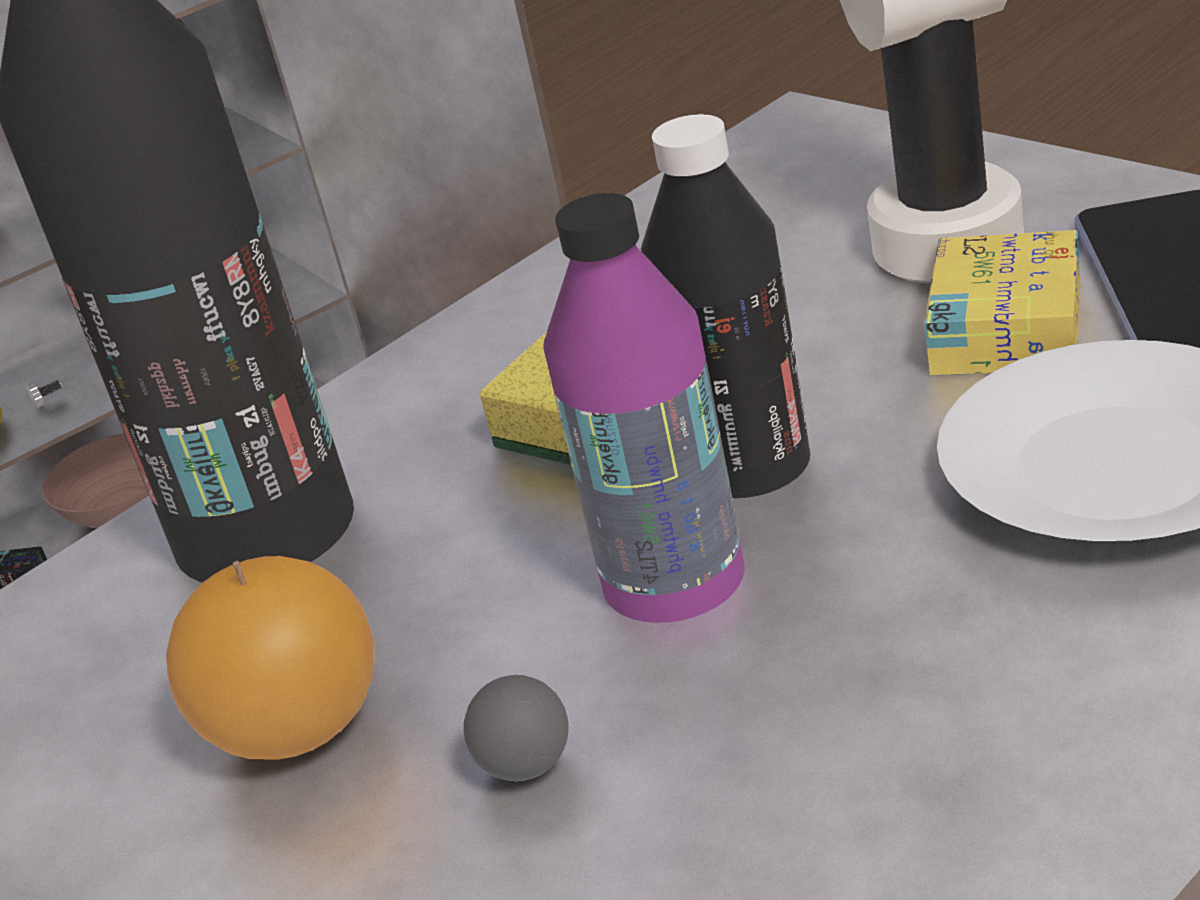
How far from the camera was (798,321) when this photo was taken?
3.142 ft

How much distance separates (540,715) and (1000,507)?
0.22 meters

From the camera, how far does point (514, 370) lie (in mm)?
906

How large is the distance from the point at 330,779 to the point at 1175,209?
1.717 feet

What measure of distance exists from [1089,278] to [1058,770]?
34.6 centimetres

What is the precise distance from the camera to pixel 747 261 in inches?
30.67

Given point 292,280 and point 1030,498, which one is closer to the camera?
point 1030,498

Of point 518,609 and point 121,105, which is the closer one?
point 121,105

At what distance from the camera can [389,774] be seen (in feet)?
2.41

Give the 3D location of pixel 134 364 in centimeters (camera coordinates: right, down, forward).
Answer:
(-19.7, -3.6, 79.7)

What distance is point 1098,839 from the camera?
638 millimetres

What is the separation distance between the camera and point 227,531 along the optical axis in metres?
0.84

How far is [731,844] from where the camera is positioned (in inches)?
26.33

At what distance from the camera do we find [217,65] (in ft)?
7.29

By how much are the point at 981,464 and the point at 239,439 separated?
0.32 meters

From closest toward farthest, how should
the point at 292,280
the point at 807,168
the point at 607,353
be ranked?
the point at 607,353 → the point at 807,168 → the point at 292,280

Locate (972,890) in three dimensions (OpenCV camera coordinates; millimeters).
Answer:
(125, 148, 630)
